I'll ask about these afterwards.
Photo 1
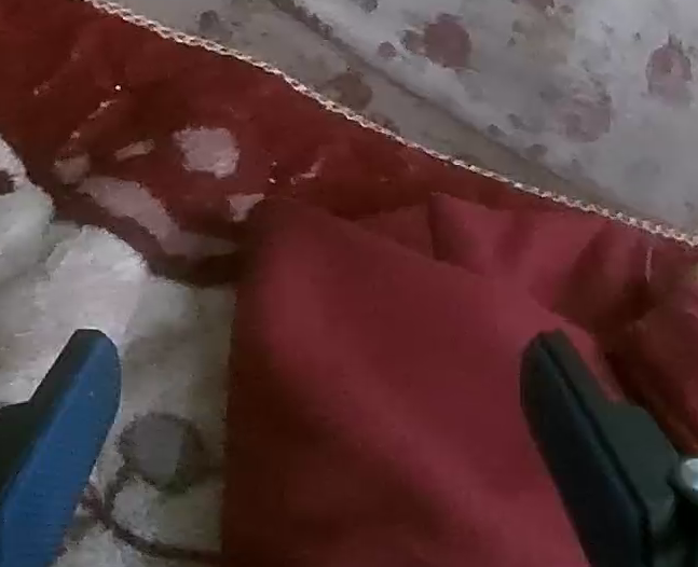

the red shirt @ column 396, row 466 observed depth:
16.5 centimeters
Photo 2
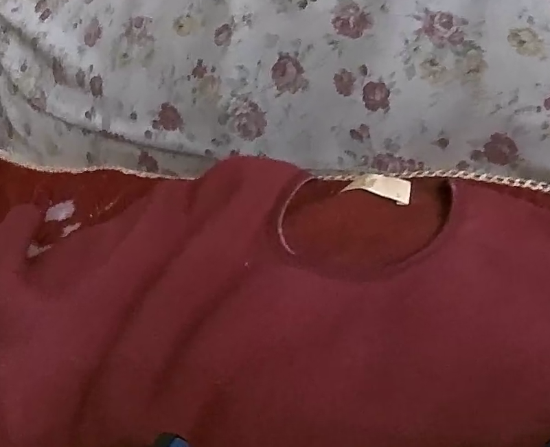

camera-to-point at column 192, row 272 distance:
20.4 centimeters
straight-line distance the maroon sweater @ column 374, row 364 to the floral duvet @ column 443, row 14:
23.4 centimeters
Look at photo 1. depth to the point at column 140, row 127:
26.3 centimeters
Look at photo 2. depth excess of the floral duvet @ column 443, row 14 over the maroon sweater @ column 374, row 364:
9.5 centimeters
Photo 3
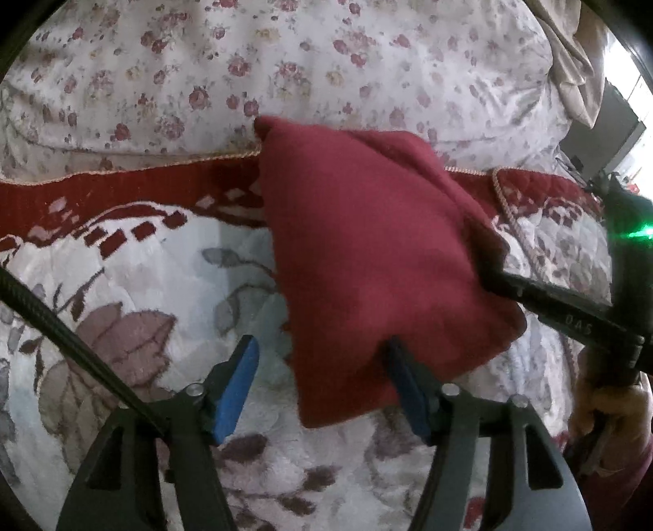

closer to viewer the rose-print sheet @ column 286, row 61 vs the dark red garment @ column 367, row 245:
the dark red garment
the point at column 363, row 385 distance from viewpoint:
11.2 centimeters
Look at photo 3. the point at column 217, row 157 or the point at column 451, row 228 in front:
the point at column 451, row 228
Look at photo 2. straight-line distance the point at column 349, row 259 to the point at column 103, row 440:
14.4 centimeters
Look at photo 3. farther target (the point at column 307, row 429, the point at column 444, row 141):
the point at column 444, row 141
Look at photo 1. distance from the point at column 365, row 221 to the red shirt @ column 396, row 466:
11.0 centimeters
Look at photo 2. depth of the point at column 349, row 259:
21.2 centimeters
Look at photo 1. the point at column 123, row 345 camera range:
20.2 centimeters
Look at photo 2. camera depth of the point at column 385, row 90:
27.5 centimeters
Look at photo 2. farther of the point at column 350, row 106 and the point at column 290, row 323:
the point at column 350, row 106
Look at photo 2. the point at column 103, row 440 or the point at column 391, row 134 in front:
the point at column 103, row 440
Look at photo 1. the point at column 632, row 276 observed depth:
27.1 centimeters
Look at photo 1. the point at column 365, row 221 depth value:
24.9 centimeters
